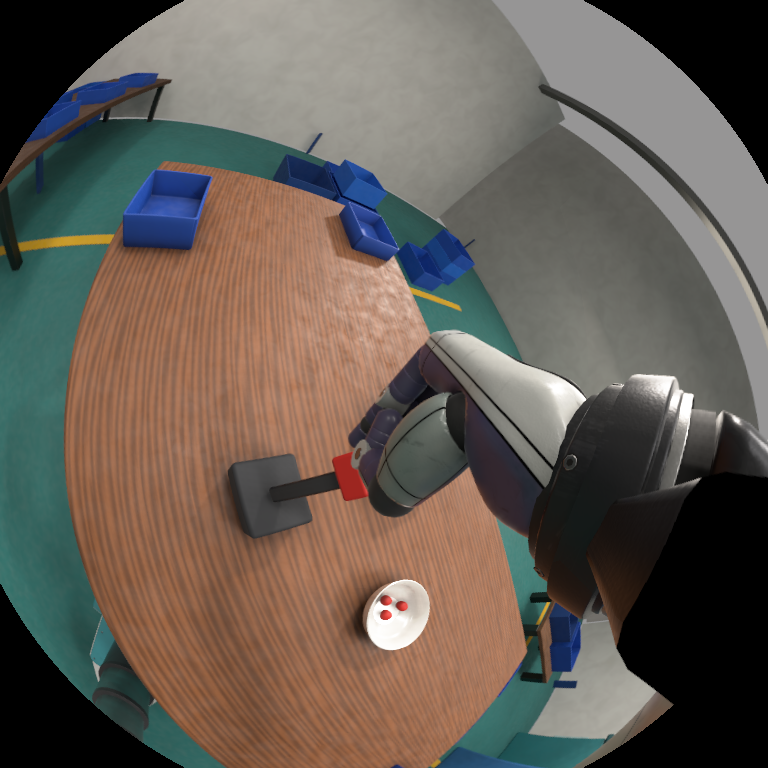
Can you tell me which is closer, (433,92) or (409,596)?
(409,596)

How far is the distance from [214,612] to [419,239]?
4.627 metres

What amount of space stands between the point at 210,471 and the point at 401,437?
423 millimetres

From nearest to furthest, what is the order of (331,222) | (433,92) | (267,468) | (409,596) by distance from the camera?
(267,468), (409,596), (331,222), (433,92)

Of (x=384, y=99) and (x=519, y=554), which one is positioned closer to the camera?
(x=519, y=554)

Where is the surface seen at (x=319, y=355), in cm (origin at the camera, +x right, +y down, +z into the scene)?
(-15.6, -6.9, 61.4)

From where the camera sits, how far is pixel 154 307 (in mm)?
376

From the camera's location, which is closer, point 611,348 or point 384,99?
point 384,99

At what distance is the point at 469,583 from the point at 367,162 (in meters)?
5.598

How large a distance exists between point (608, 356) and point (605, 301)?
999 mm

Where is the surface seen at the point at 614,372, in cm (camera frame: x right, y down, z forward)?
(405.4, -20.2, 332.0)

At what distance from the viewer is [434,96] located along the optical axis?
2.380 m

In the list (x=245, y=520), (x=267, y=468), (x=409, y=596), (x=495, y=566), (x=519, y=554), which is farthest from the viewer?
(x=519, y=554)

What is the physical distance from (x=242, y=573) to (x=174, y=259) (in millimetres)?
684

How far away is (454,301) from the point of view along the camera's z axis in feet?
11.443

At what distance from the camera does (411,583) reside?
0.442 metres

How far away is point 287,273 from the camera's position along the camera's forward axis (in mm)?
653

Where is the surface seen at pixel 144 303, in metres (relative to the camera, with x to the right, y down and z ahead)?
(-0.498, -0.167, 0.361)

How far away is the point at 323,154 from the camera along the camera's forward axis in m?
3.190

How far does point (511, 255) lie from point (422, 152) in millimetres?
2811

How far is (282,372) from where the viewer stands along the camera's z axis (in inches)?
20.90

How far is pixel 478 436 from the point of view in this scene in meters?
0.067

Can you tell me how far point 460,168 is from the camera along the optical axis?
4.055 m
